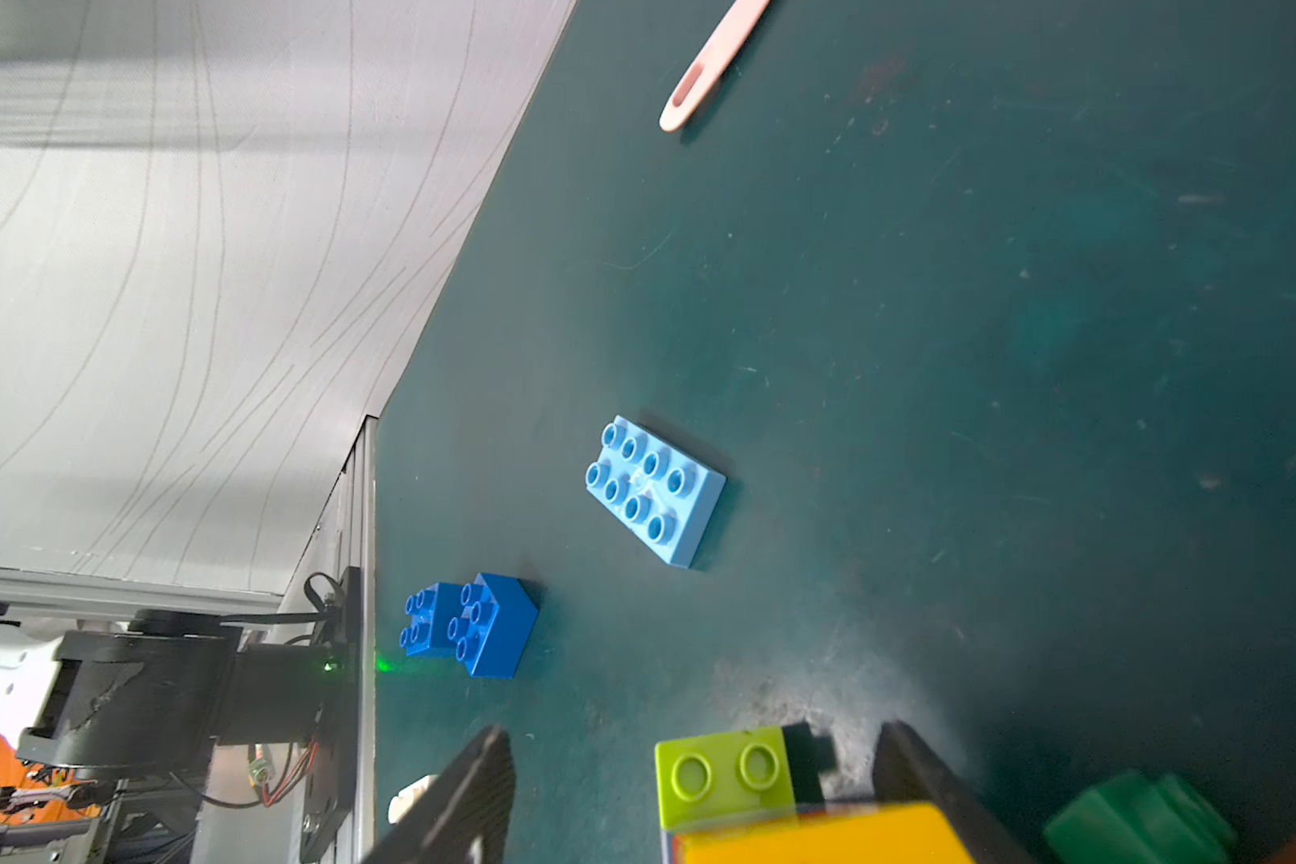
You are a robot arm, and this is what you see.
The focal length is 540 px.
<question>What's the blue brick near [659, 491]'s width, in centimetres? Tell me briefly.</question>
<answer>That'd be about 3 cm.</answer>
<question>depth of the blue brick near [659, 491]
Measure in centimetres. Tell me briefly.</question>
<answer>Estimated at 19 cm.</answer>
